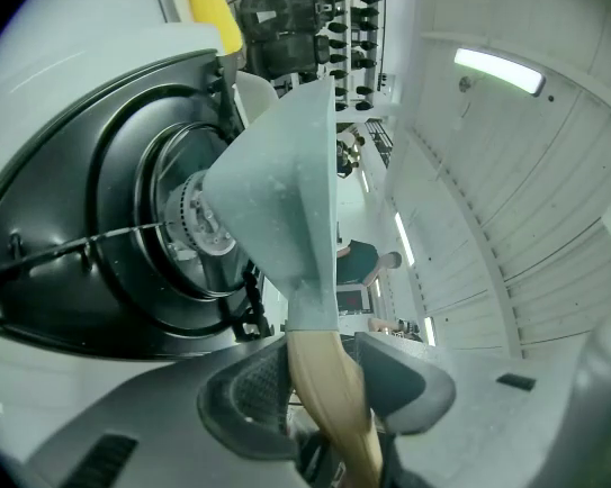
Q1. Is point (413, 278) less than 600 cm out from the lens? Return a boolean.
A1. True

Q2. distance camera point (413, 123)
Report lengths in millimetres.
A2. 2674 mm

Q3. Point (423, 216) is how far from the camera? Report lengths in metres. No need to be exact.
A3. 2.83 m

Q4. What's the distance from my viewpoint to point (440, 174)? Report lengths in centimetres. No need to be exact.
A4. 203 cm

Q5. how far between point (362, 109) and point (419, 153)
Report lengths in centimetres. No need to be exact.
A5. 126 cm

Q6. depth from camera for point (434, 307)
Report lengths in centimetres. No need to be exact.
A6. 248 cm

